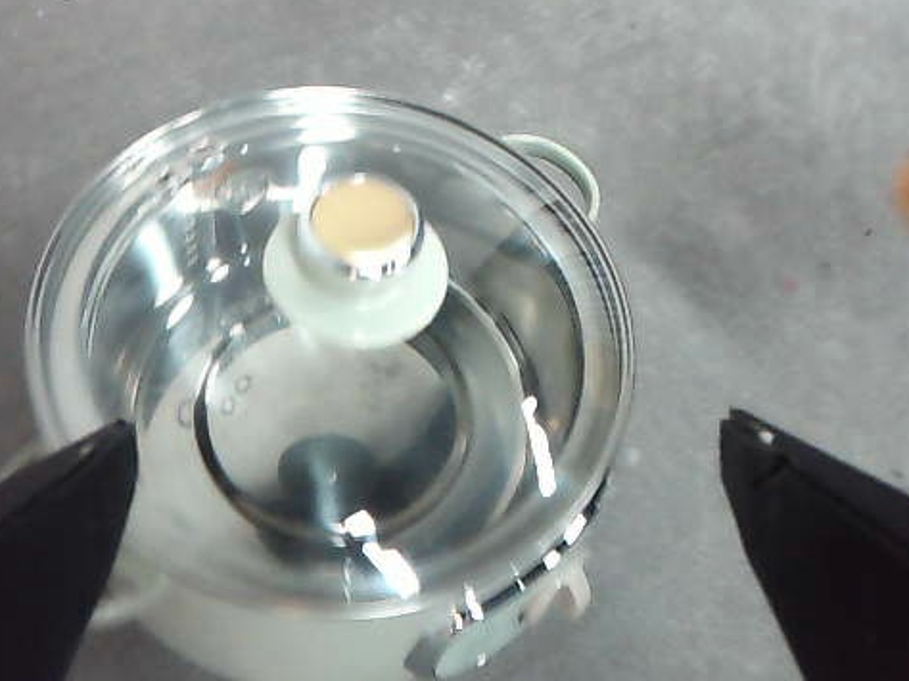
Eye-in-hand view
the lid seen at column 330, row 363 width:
23.8 cm.
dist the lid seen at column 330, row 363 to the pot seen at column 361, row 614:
19.7 cm.
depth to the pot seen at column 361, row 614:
29.3 cm.
